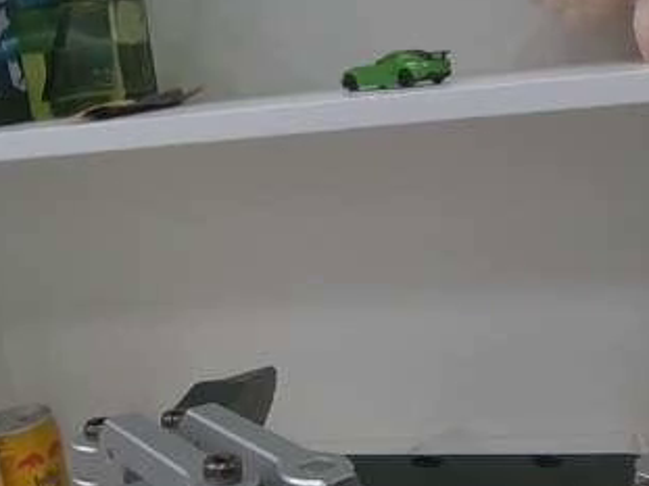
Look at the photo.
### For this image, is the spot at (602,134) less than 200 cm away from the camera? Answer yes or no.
yes

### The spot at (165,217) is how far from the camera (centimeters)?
80.6

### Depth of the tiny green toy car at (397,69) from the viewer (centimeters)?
53.5

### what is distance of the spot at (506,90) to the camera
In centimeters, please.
46.2

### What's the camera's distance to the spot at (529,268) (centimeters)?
72.3

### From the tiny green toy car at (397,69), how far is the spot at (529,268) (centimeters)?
26.9

